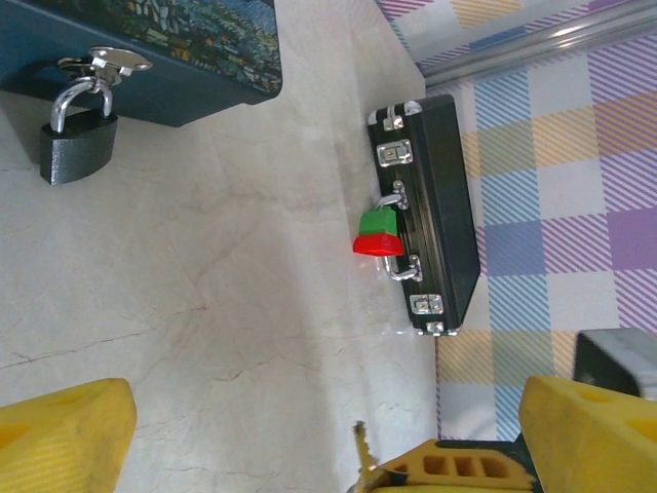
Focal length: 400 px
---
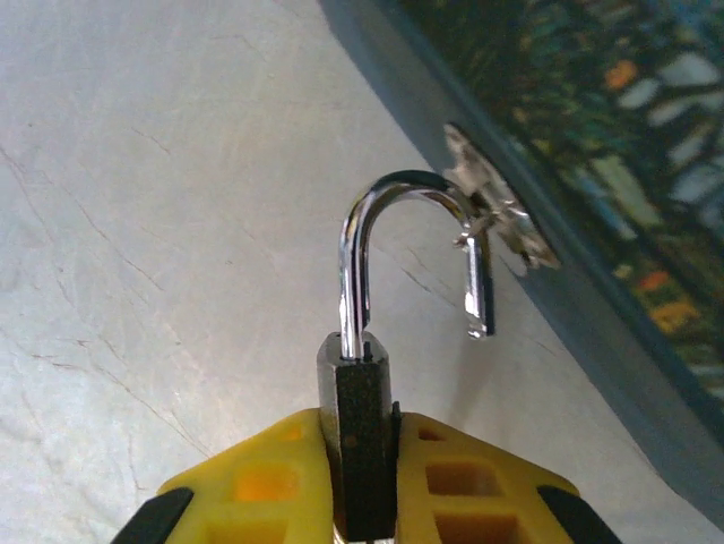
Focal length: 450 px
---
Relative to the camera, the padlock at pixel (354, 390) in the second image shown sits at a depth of 0.071 metres.
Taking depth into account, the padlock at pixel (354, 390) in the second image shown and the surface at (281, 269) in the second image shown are 0.066 metres apart.
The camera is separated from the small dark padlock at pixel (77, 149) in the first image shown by 0.168 metres.
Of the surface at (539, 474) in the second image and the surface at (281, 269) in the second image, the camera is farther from the surface at (281, 269) in the second image.
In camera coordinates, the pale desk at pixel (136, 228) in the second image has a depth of 0.141 metres.
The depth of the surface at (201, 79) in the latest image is 0.138 metres.
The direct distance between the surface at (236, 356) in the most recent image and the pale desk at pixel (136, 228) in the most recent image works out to 0.053 metres.
